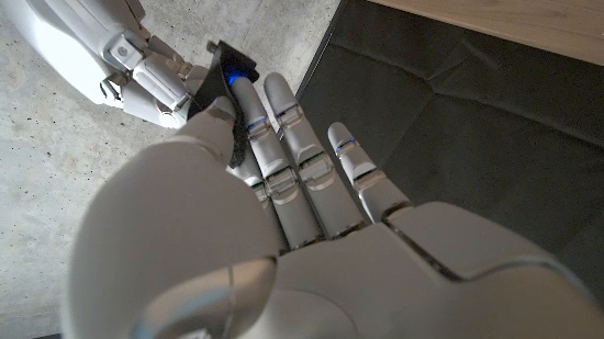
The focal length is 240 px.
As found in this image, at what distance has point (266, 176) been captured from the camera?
12.2 centimetres

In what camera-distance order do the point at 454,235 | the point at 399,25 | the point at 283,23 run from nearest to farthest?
the point at 454,235
the point at 399,25
the point at 283,23

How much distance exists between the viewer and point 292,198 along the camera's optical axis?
0.118m

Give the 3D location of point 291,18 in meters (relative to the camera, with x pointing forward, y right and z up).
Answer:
(0.770, -0.036, 0.423)

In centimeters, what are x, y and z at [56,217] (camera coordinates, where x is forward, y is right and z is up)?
(68.2, -75.6, -13.6)

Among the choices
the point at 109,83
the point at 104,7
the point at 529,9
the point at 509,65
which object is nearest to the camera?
the point at 104,7

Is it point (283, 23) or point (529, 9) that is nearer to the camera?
point (529, 9)

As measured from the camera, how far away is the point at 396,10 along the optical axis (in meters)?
0.623

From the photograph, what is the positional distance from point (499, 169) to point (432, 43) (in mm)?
277

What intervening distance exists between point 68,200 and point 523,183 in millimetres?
1081

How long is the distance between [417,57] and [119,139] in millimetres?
801

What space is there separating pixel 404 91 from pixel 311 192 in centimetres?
53.4

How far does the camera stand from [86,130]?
0.615m

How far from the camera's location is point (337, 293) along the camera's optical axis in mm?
57

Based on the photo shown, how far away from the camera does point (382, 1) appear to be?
23.97 inches

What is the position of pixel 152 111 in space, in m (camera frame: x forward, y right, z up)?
(0.188, -0.120, 0.043)

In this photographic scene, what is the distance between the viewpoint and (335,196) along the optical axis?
4.43 inches

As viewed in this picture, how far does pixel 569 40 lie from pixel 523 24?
0.184ft

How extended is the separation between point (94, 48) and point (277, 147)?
0.120m

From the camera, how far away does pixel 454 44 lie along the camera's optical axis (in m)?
0.520

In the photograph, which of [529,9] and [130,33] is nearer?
[130,33]

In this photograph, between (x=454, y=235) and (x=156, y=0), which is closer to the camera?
(x=454, y=235)

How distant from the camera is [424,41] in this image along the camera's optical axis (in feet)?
1.853
